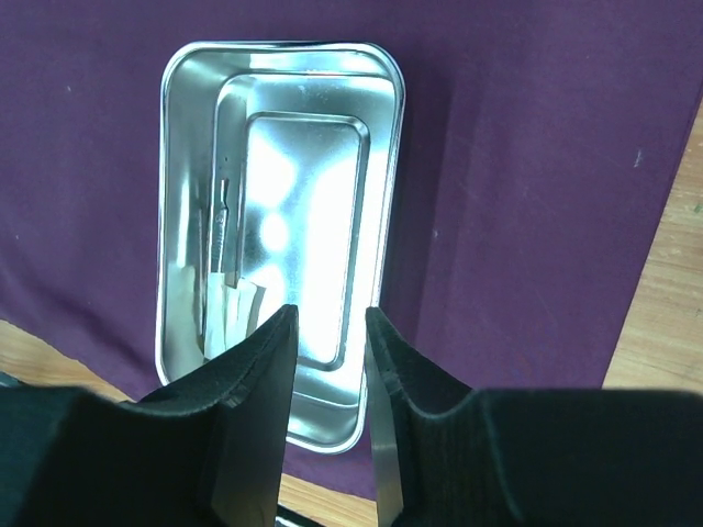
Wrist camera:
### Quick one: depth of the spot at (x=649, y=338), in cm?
The camera is 22.9cm from the spot at (x=649, y=338).

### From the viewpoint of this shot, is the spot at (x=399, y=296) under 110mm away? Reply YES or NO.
NO

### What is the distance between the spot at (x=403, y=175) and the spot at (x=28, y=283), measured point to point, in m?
approx 0.376m

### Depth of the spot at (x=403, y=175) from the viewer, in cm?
I'd say 26.3cm.

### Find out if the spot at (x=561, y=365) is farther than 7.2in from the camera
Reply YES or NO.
YES

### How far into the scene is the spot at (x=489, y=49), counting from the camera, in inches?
Approximately 9.2in.

